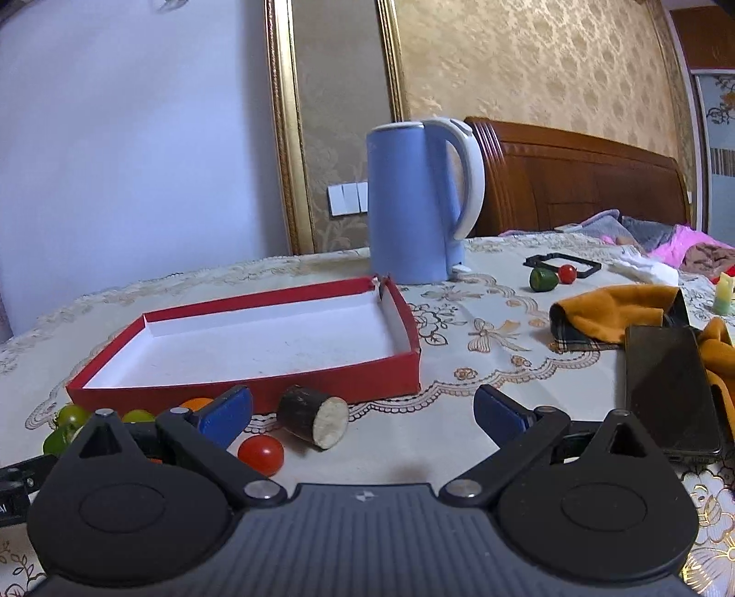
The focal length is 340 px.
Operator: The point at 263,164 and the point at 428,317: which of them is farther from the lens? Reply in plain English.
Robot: It would be the point at 263,164.
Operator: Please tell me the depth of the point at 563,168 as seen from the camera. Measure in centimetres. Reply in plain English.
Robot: About 110.1 centimeters.
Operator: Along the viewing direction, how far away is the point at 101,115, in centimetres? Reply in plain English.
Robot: Roughly 73.6 centimeters.
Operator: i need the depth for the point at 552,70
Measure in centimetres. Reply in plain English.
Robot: That's 105.0 centimeters.
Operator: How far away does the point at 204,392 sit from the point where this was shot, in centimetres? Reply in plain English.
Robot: It's about 21.9 centimeters away.
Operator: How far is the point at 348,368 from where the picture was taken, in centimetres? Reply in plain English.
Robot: Somewhere near 22.4 centimeters.
